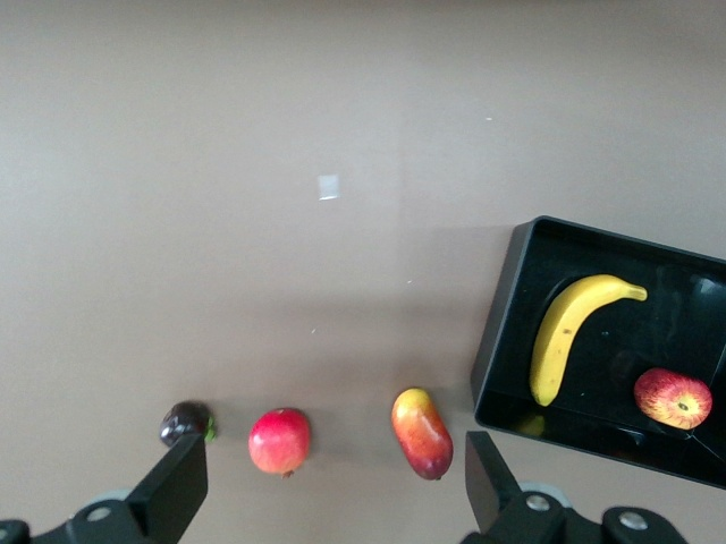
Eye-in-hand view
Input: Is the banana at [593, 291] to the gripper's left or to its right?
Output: right
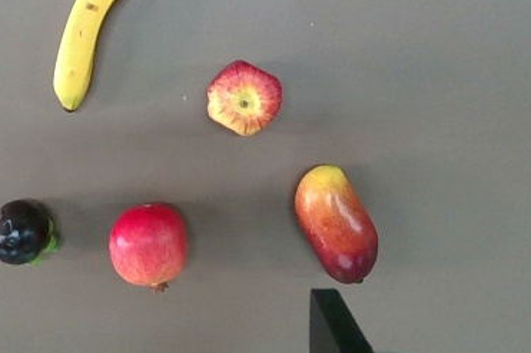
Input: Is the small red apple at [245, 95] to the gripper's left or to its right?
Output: right
